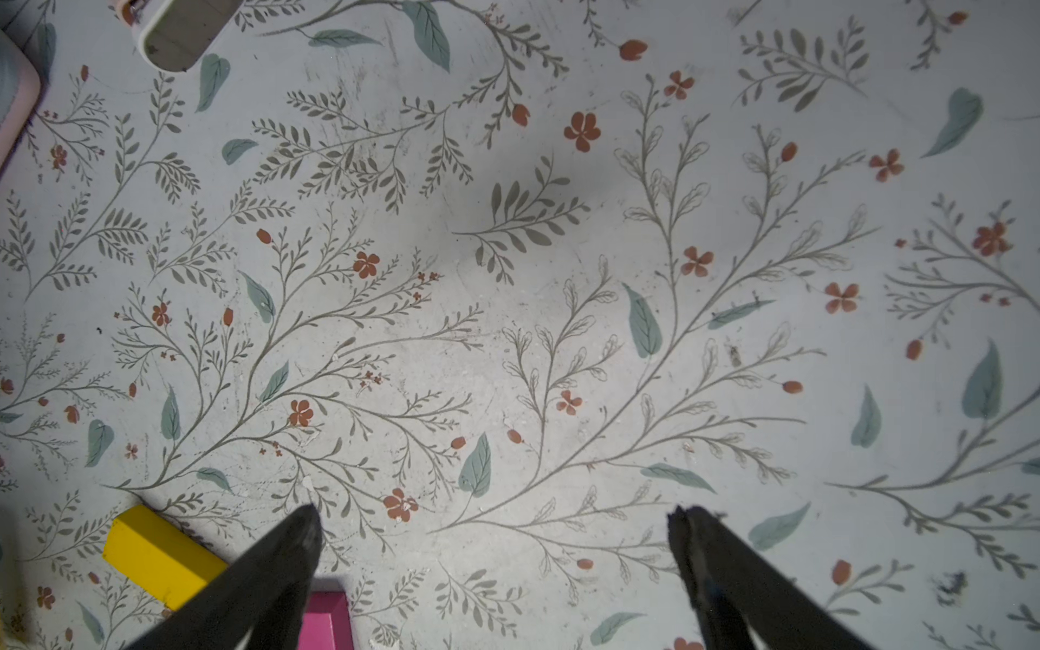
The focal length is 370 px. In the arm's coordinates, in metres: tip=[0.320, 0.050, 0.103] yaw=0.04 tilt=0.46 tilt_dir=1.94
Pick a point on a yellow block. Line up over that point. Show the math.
Yellow block: pixel (149, 551)
Going straight down, the gripper lands at: (536, 418)
Error right in the picture ≈ -0.224 m
Error up in the picture ≈ -0.082 m
Picture right, in the arm's axes = (cos(yaw), sin(yaw)) = (cos(0.04), sin(0.04)) = (0.999, 0.040)
Picture up, in the arm's axes = (-sin(yaw), cos(yaw)) = (-0.040, 0.999)
Move = error right × picture right + error up × picture up = -0.224 × (0.999, 0.040) + (-0.082) × (-0.040, 0.999) = (-0.220, -0.091) m
New position = tip + move = (0.320, 0.050) + (-0.220, -0.091) = (0.100, -0.041) m
Length of the move = √((-0.220)² + (-0.091)²) = 0.238 m
Already lined up (within 0.02 m)? 0.238 ≥ 0.02, so no
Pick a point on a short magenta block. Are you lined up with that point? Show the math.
Short magenta block: pixel (326, 617)
Going straight down, the gripper lands at: (536, 418)
Error right in the picture ≈ -0.112 m
Error up in the picture ≈ -0.106 m
Picture right, in the arm's axes = (cos(yaw), sin(yaw)) = (cos(0.04), sin(0.04)) = (0.999, 0.040)
Picture up, in the arm's axes = (-sin(yaw), cos(yaw)) = (-0.040, 0.999)
Move = error right × picture right + error up × picture up = -0.112 × (0.999, 0.040) + (-0.106) × (-0.040, 0.999) = (-0.108, -0.110) m
New position = tip + move = (0.320, 0.050) + (-0.108, -0.110) = (0.212, -0.060) m
Length of the move = √((-0.108)² + (-0.110)²) = 0.154 m
Lined up (within 0.02 m)? 0.154 ≥ 0.02, so no
